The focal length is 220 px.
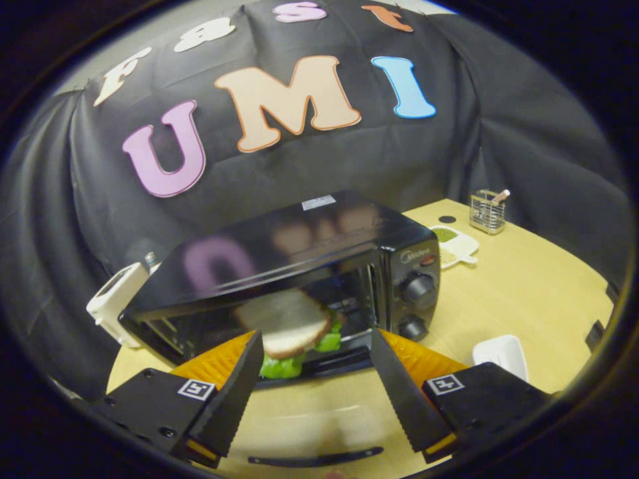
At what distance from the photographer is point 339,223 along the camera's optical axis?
225mm

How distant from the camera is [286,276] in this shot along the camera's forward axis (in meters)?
0.15

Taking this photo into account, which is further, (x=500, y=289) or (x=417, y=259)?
(x=500, y=289)

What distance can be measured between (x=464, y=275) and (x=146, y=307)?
1.582ft

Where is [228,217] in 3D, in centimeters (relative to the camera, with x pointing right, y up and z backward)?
(-26.5, 7.5, -59.8)

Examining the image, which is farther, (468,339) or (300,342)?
(468,339)

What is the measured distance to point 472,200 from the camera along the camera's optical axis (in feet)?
1.55

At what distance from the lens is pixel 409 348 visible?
10.2cm

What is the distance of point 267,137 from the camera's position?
514 millimetres

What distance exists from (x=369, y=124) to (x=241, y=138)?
1.199 ft

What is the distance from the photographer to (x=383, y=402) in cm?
17.7

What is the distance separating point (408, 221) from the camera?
0.627ft

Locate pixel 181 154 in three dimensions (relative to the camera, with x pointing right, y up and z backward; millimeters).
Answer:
(-390, 282, -484)

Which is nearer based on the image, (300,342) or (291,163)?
(300,342)

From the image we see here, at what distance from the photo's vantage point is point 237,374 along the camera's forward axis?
0.08 m

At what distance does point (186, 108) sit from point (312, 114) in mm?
367

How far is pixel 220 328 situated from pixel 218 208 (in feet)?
1.36
